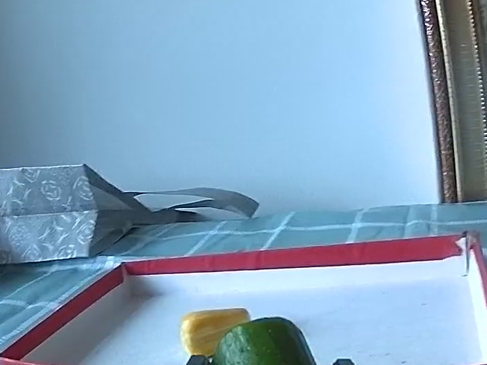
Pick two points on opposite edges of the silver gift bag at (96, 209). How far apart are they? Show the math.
Physical span: about 9.7 cm
Edges: (95, 172), (98, 252)
Apparent span = sqrt((98 - 95)^2 + (252 - 172)^2) = 80 px
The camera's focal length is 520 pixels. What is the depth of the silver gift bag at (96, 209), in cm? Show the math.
Distance from the camera = focal length * physical span / apparent span = 520 * 9.7 / 80 = 63.0 cm
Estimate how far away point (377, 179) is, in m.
0.768
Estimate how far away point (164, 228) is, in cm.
69.4
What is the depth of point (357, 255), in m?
0.417
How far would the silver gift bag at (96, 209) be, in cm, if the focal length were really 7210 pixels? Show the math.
Distance from the camera = focal length * physical span / apparent span = 7210 * 9.7 / 80 = 874.2 cm
